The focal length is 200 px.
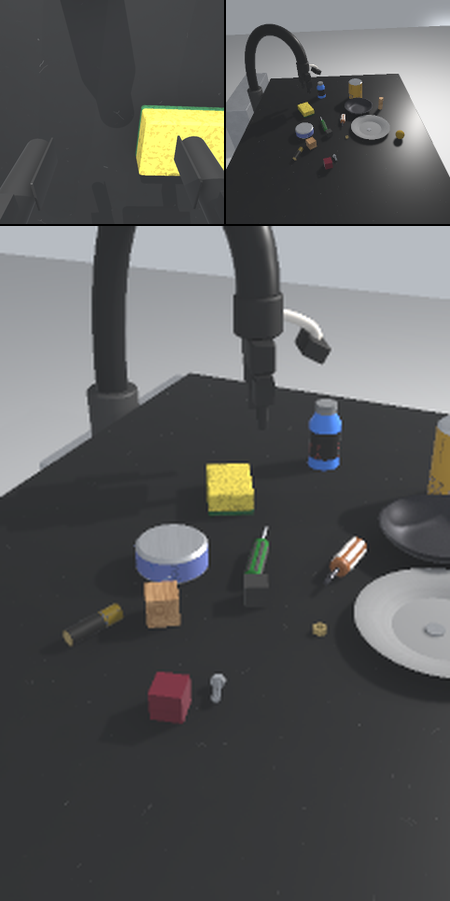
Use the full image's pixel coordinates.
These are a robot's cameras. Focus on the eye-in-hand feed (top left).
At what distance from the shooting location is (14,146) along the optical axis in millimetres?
209

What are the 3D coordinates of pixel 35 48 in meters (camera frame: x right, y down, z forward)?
(-0.062, -0.051, 0.164)

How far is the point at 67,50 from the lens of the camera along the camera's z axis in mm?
165

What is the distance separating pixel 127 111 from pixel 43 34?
0.097m

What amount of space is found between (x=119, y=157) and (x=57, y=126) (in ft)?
0.240

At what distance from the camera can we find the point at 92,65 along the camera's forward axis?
0.171 m

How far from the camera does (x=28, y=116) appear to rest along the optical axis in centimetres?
19.3

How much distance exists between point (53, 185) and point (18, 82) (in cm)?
12.6

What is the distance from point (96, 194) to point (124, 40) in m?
0.180

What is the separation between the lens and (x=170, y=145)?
0.172m

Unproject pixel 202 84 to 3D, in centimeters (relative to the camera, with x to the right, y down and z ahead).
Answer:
(8.1, -2.4, 18.1)

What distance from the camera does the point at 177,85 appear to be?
18.1cm

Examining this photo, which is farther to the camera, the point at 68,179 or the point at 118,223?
the point at 118,223

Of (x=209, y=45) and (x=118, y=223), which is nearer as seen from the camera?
(x=209, y=45)

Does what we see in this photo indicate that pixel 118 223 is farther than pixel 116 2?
Yes

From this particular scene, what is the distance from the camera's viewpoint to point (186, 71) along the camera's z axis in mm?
175

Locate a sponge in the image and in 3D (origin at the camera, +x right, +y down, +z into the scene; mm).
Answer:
[165,132], at (44, 17, 166)

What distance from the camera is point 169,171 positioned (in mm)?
186
